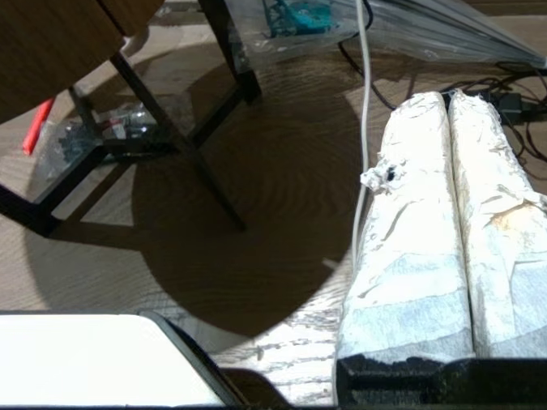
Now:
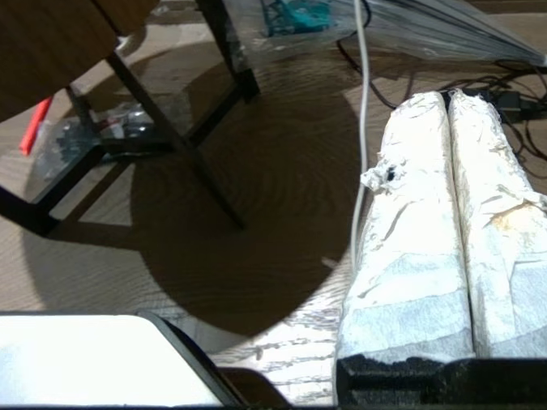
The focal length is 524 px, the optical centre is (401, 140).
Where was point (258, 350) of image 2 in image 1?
[259, 350]
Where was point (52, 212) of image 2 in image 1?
[54, 212]
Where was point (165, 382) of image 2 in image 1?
[166, 382]
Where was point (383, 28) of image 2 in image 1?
[385, 30]
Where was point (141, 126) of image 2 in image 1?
[143, 127]
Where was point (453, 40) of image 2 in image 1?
[454, 42]
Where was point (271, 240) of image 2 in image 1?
[273, 240]
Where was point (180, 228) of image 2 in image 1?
[181, 229]
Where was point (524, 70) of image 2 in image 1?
[525, 72]
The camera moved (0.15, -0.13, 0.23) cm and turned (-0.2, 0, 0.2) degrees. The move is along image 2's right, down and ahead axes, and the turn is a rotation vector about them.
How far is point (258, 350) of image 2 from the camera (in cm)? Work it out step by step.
Same point in image 1: (259, 350)
Lens distortion: small
With the camera's turn undone = (259, 350) rotated by (0.2, 0, -0.2) degrees = (260, 348)
Parallax in x = 260 − 258 = 2 px, too small to triangulate
Depth ≈ 67.4 cm
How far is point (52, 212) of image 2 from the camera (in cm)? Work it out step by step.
Same point in image 1: (54, 212)
Lens distortion: small
With the camera's turn undone = (54, 212) rotated by (0.2, 0, -0.2) degrees = (54, 211)
Parallax in x = 54 − 52 = 2 px, too small to triangulate
Depth ≈ 75.3 cm
